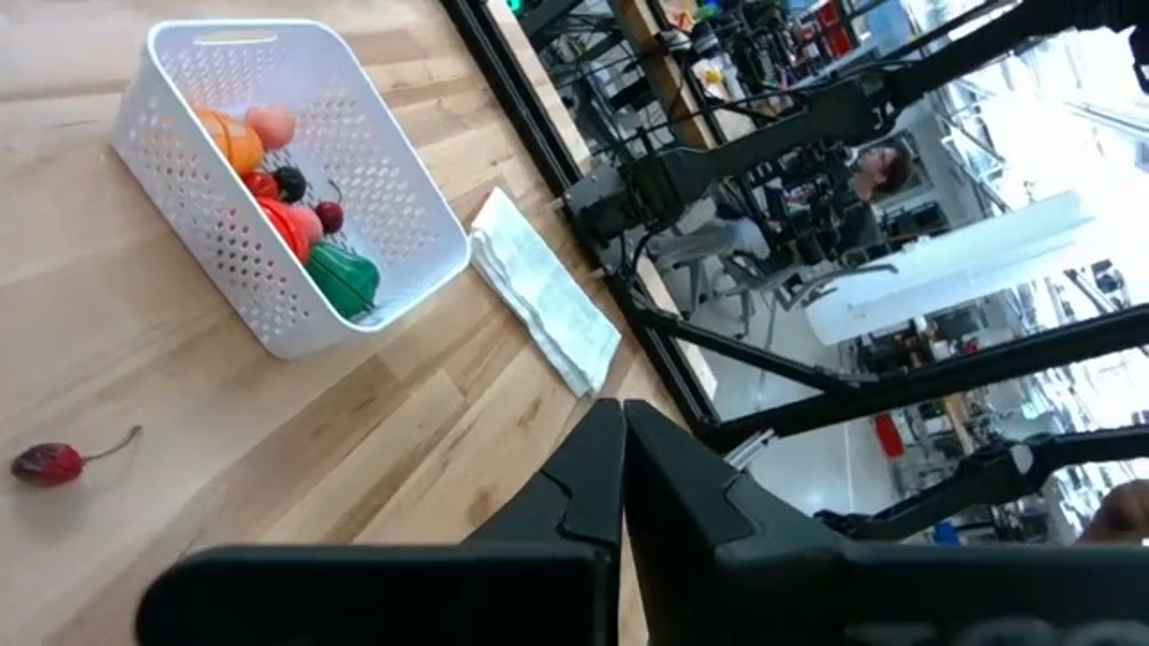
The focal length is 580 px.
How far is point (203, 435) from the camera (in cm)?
32.4
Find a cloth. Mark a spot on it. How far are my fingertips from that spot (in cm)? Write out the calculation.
Where the fingertips would meet: pixel (632, 429), depth ≈ 11.0 cm
Cloth: pixel (577, 338), depth ≈ 66.2 cm
Ahead = object depth − fingertip depth = 66.2 − 11.0 = 55.2 cm
Right of the fingertips ≈ -1.2 cm
Down from the fingertips ≈ -0.8 cm
Straight-line distance = √(ahead² + right² + down²) = √(55.2² + (-1.2)² + (-0.8)²) = 55.2 cm
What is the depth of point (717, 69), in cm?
194.8
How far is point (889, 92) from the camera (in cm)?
57.7
